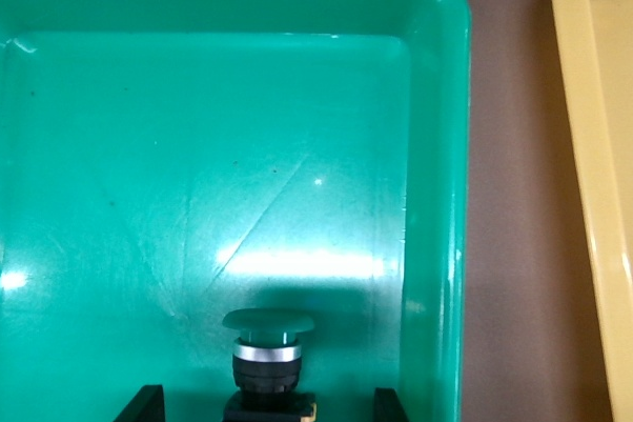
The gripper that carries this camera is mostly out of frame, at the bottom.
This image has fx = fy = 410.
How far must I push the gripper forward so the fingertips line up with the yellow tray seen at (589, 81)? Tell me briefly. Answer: 0.015 m ahead.
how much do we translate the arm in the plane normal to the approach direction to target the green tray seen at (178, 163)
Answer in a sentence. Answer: Translate 0.049 m left and 0.100 m up.
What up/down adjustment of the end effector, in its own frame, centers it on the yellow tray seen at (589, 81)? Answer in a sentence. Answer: It's 0.130 m up.
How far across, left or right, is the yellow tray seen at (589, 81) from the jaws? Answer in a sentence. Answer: That's 0.130 m right.
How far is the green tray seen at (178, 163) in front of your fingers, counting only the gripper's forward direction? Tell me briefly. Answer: 0.052 m or so.
